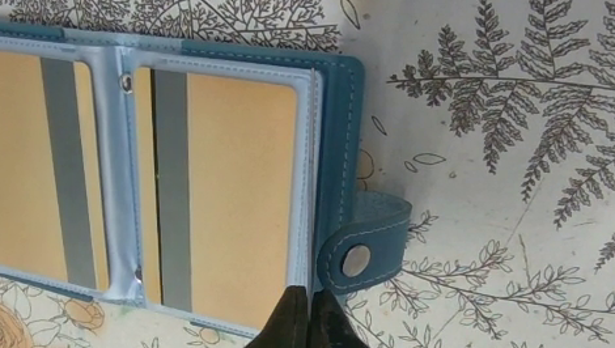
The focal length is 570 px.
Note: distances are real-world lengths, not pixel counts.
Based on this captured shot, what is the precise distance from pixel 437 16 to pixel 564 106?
4.3cm

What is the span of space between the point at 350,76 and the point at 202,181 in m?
0.057

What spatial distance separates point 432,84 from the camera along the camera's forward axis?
0.539ft

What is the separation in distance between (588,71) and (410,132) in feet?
0.164

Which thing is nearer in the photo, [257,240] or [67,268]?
[257,240]

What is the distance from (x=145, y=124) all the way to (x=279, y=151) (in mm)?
46

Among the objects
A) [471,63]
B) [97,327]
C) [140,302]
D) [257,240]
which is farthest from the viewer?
[97,327]

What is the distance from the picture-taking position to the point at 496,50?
157 millimetres

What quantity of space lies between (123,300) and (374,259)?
104mm

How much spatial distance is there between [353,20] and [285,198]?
0.055 m

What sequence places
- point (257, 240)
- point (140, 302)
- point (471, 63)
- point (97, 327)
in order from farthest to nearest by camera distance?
point (97, 327)
point (140, 302)
point (257, 240)
point (471, 63)

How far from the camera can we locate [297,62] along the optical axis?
0.542 ft

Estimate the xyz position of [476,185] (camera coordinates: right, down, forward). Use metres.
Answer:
(0.051, 0.004, 0.169)

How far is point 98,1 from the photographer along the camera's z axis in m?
0.187

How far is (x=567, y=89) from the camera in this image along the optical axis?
0.506ft

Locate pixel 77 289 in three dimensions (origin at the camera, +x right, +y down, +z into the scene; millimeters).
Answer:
(-90, 45, 218)

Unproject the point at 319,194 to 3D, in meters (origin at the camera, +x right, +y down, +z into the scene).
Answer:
(0.004, 0.006, 0.170)

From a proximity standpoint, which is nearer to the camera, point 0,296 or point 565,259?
point 565,259

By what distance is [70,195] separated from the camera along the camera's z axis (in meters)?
0.205

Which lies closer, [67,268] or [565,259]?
[565,259]

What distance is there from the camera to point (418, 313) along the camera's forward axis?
0.187 meters

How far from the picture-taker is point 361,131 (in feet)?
0.571

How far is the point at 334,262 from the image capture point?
16.3 centimetres
